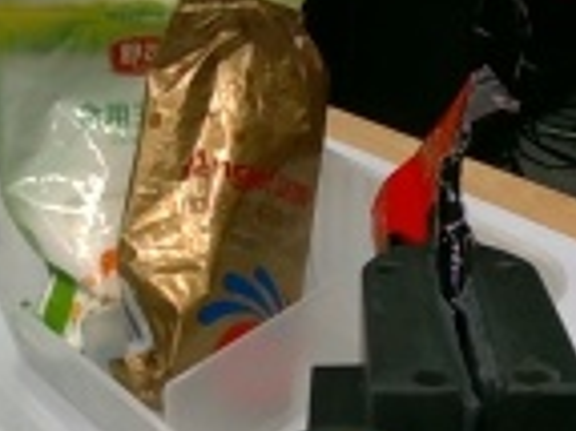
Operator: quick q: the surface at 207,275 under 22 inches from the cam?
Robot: yes
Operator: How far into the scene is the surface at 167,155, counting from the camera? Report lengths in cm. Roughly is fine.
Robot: Close to 36 centimetres.
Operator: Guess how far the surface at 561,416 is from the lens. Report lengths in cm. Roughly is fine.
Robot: 7 centimetres or so.
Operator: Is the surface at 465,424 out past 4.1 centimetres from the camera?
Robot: yes
